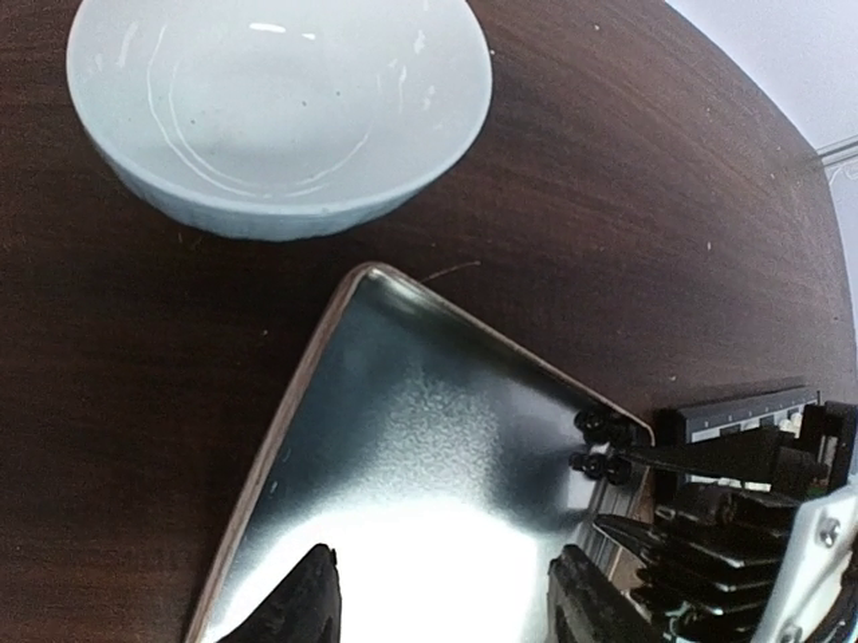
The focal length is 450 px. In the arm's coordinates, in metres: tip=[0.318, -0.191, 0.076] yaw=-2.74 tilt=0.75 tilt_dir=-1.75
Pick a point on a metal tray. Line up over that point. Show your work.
Metal tray: at (421, 438)
Spot straight below the gripper: (361, 513)
Gap right in the picture ≈ 0.022 m
Gap up in the picture ≈ 0.027 m
Picture right, in the arm's axes = (cos(yaw), sin(yaw)) = (cos(-2.74), sin(-2.74)) = (-0.920, -0.391)
Picture up, in the arm's axes = (-sin(yaw), cos(yaw)) = (0.391, -0.920)
Move = gap right × picture right + gap up × picture up = 0.022 × (-0.920, -0.391) + 0.027 × (0.391, -0.920) = (-0.010, -0.033) m
Target = tip + move = (0.318, -0.191) + (-0.010, -0.033) = (0.308, -0.224) m
Length of the move = √((-0.010)² + (-0.033)²) = 0.034 m
Already lined up (within 0.02 m)? 0.034 ≥ 0.02, so no
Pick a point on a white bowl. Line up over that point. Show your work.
White bowl: at (260, 119)
Spot straight below the gripper: (361, 513)
Gap right in the picture ≈ -0.049 m
Gap up in the picture ≈ 0.138 m
Picture right, in the arm's axes = (cos(yaw), sin(yaw)) = (cos(-2.74), sin(-2.74)) = (-0.920, -0.391)
Picture up, in the arm's axes = (-sin(yaw), cos(yaw)) = (0.391, -0.920)
Move = gap right × picture right + gap up × picture up = -0.049 × (-0.920, -0.391) + 0.138 × (0.391, -0.920) = (0.099, -0.108) m
Target = tip + move = (0.318, -0.191) + (0.099, -0.108) = (0.417, -0.299) m
Length of the move = √(0.099² + (-0.108)²) = 0.147 m
Already lined up (within 0.02 m)? 0.147 ≥ 0.02, so no
